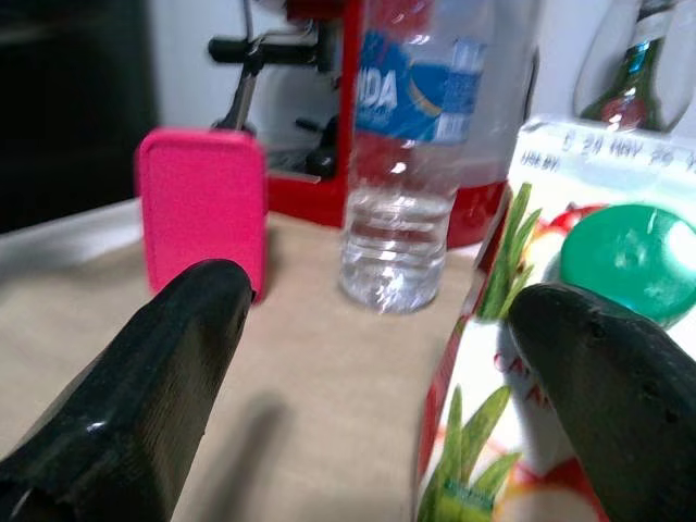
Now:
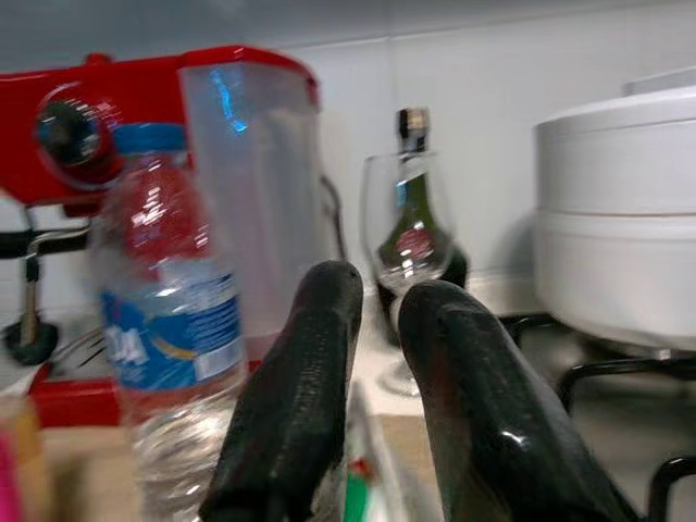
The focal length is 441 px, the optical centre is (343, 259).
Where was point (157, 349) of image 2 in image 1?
[408, 97]
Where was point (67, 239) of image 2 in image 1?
[285, 47]
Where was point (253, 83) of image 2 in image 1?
out of view
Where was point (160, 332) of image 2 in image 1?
[415, 80]
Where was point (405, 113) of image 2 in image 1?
out of view
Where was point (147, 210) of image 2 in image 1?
out of view
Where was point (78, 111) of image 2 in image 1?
out of view
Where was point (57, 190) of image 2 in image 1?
out of view
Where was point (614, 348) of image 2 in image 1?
out of view
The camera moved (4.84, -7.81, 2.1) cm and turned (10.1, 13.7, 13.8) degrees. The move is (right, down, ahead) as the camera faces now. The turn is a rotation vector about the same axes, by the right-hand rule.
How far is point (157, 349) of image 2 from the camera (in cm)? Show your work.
Match in image 1: (408, 97)
Lens distortion: small
Corrected for the turn = (408, 97) rotated by (-10.1, -13.7, -13.8) degrees = (272, 182)
Shift in y = 182 - 349 = -167 px
Pixels from centre = 182 - 259 = -77 px
Depth = (focal length * move down - pixels from centre * move ahead) / shift = (441 * (-7.81) - (-77) * 2.1) / (-167) = (-3444.21 - (-161.7)) / (-167) = -3282.51 / (-167) = 19.7 cm
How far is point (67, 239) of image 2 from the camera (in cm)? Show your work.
Match in image 1: (285, 47)
Lens distortion: small
Corrected for the turn = (285, 47) rotated by (-10.1, -13.7, -13.8) degrees = (139, 156)
Shift in y = 156 - 239 = -83 px
Pixels from centre = 156 - 259 = -103 px
Depth = (focal length * move down - pixels from centre * move ahead) / shift = (441 * (-7.81) - (-103) * 2.1) / (-83) = (-3444.21 - (-216.3)) / (-83) = -3227.91 / (-83) = 38.9 cm
